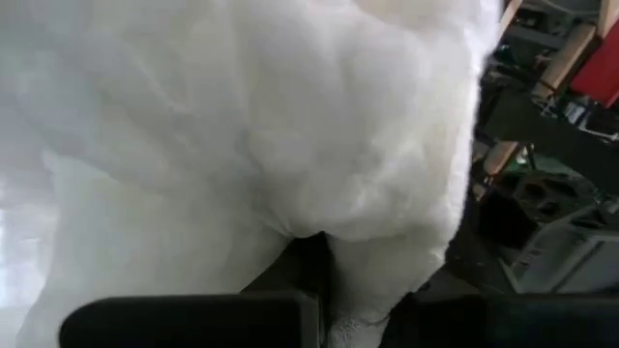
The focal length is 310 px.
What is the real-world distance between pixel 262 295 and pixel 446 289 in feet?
0.128

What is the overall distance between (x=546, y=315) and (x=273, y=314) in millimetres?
31

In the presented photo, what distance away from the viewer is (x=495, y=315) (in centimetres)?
3.5

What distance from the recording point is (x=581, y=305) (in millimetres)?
35

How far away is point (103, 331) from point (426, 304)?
4.5 cm

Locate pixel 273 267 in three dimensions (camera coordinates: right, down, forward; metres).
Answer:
(-0.009, 0.020, 0.069)

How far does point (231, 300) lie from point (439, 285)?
4.3 cm

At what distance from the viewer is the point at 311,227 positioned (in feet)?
0.277

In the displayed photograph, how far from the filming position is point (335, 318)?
0.079 meters

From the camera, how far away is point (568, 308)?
0.035 meters

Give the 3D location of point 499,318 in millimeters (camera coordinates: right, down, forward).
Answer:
(21, 16, 35)

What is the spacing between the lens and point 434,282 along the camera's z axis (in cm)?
6.2

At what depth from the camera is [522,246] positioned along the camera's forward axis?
16.7cm

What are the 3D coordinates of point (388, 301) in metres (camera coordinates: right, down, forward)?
(0.016, 0.026, 0.065)

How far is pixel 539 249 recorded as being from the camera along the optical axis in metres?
0.170

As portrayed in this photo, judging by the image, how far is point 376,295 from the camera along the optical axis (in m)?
0.074
